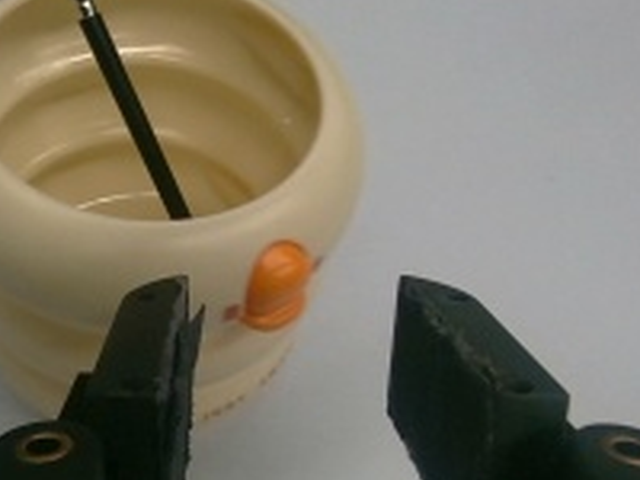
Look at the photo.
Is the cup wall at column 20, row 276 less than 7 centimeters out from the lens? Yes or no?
No

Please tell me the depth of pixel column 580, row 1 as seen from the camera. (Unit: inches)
About 15.5 inches

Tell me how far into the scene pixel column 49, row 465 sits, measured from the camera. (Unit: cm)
About 6.3 centimeters

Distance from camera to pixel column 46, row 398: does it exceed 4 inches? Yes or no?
Yes

